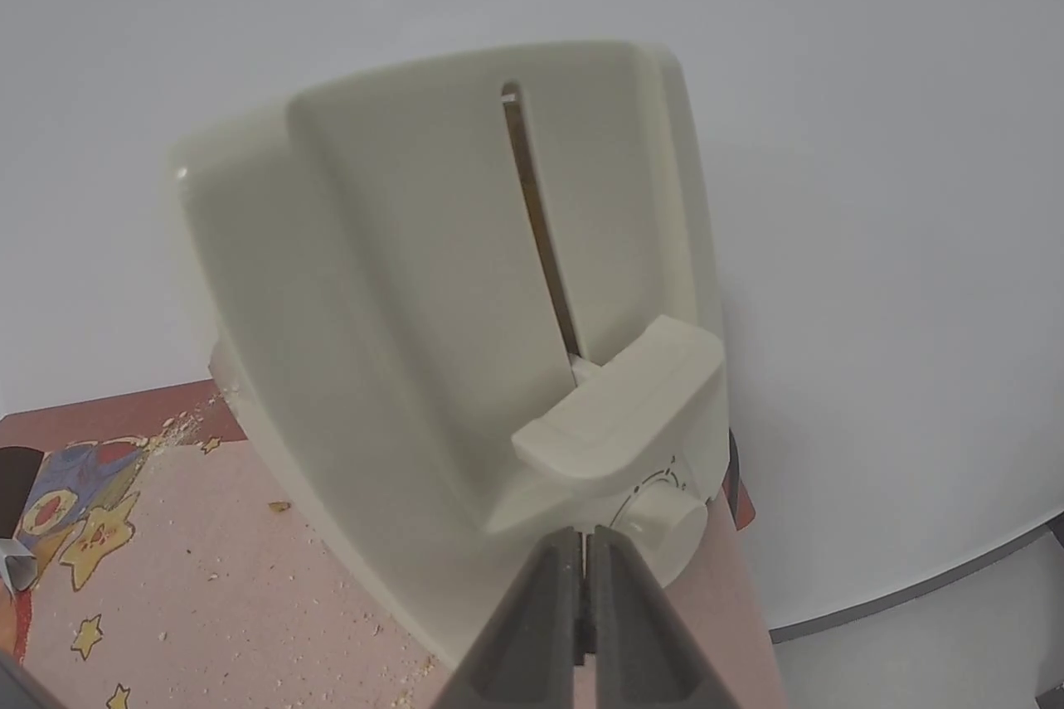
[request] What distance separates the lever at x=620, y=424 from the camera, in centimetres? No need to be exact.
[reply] Approx. 8 cm
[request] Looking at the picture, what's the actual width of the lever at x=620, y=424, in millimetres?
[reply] Approx. 25 mm
